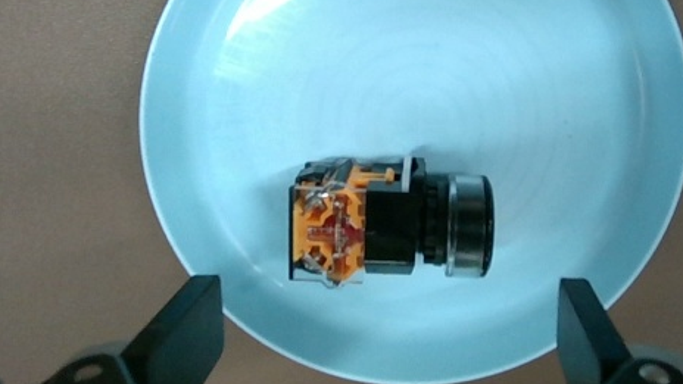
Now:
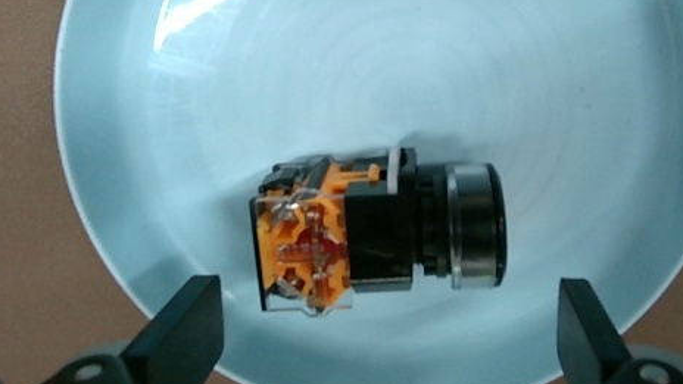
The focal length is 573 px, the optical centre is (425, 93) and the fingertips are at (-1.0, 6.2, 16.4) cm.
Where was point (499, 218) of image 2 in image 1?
[489, 220]
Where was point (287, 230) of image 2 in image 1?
[316, 214]
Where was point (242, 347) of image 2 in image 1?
[266, 312]
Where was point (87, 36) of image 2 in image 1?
[170, 44]
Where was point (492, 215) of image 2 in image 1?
[483, 217]
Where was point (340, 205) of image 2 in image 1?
[362, 197]
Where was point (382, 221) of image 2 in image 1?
[394, 214]
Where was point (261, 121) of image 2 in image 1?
[299, 125]
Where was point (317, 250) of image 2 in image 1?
[339, 233]
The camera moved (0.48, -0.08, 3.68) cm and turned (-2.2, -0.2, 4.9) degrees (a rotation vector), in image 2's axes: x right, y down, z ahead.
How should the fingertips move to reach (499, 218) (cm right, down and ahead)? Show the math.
Same point in image 1: (489, 220)
Lens distortion: small
Without the rotation = (489, 220) rotated by (2.2, 0.2, -4.9) degrees = (500, 191)
Disparity in y = 191 - 218 = -27 px
Pixels from centre = 191 - 93 = 98 px
Depth = (focal length · move down - pixels from centre · move ahead) / disparity = (573 · (-0.08) - 98 · 3.68) / (-27) = (-45.84 - 360.64) / (-27) = -406.48 / (-27) = 15.1 cm
Right of the camera = (x - centre x) · depth / focal length = (499 - 425) · 15.1 / 573 = 2.0 cm
Down from the camera = (y - centre y) · depth / focal length = (218 - 93) · 15.1 / 573 = 3.3 cm
Offset = (right, down, depth) - fingertips = (2.0, 3.3, 15.1) - (-1.0, 6.2, 16.4) = (3.0, -2.9, -1.3) cm
If I closed now, would that point be between the fingertips? no
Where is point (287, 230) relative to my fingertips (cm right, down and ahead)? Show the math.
Same point in image 1: (316, 214)
Lens distortion: small
Without the rotation = (316, 214) rotated by (2.2, 0.2, -4.9) degrees = (329, 200)
Disparity in x = 329 - 287 = 42 px
Pixels from centre = 329 - 425 = -96 px
Depth = (focal length · move right - pixels from centre · move ahead) / disparity = (573 · 0.48 - (-96) · 3.68) / 42 = (275.04 - (-353.28)) / 42 = 628.32 / 42 = 15.0 cm
Right of the camera = (x - centre x) · depth / focal length = (287 - 425) · 15.0 / 573 = -3.6 cm
Down from the camera = (y - centre y) · depth / focal length = (230 - 93) · 15.0 / 573 = 3.6 cm
Offset = (right, down, depth) - fingertips = (-3.6, 3.6, 15.0) - (-1.0, 6.2, 16.4) = (-2.6, -2.6, -1.4) cm
If I closed now, would that point be between the fingertips? no
